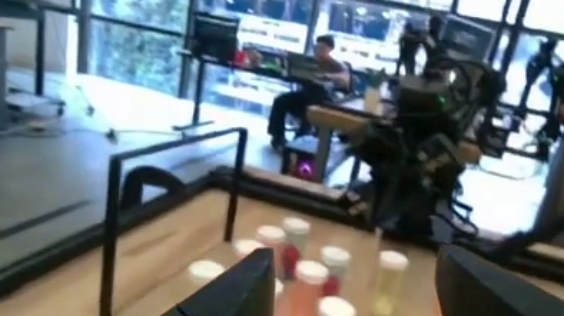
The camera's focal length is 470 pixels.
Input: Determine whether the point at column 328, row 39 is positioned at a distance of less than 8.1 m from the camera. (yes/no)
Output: Yes.
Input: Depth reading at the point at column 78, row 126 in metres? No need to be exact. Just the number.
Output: 3.7
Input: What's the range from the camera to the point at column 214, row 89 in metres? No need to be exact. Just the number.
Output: 4.0
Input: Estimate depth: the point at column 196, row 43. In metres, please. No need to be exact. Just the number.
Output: 3.9
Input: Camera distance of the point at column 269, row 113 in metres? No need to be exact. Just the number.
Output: 3.7
